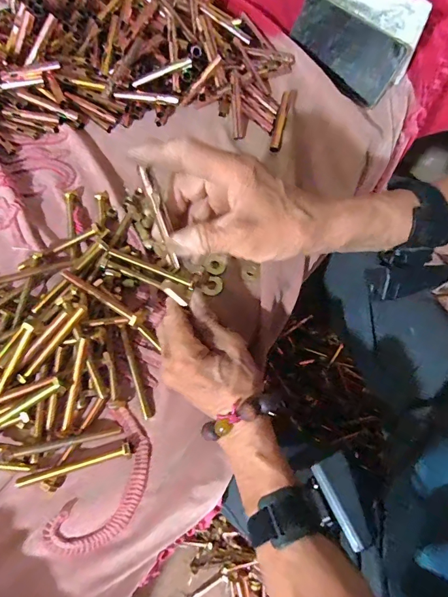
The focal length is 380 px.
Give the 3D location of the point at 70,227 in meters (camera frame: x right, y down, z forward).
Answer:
(-0.183, -0.084, 0.451)

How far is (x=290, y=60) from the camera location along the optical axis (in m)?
0.510

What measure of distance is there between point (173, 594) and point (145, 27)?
0.956 meters

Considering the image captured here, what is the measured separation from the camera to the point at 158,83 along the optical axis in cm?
50.4

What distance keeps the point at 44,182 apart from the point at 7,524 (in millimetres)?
382

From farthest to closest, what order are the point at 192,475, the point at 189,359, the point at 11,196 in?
1. the point at 11,196
2. the point at 192,475
3. the point at 189,359

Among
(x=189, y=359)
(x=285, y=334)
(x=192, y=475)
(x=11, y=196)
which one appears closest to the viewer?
(x=189, y=359)

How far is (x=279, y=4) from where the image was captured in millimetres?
600

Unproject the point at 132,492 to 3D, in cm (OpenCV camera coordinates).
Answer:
(-8.6, 18.2, 35.5)

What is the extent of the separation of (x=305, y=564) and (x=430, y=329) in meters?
0.332

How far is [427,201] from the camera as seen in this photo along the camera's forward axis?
301 millimetres

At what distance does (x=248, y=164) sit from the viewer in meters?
0.270

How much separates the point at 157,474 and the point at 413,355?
0.349 meters

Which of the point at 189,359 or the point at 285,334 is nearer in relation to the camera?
the point at 189,359

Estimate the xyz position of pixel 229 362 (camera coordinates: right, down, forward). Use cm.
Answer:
(0.5, 5.8, 34.3)

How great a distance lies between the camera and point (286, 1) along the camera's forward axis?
0.594 m

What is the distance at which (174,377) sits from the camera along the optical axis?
0.336 meters

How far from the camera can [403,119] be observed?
50.4 centimetres

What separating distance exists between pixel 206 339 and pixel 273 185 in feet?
0.497

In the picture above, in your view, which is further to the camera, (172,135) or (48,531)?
(172,135)

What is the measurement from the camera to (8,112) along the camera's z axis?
50.1 centimetres

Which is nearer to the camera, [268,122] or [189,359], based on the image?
[189,359]

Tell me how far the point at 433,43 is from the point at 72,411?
24.98 inches
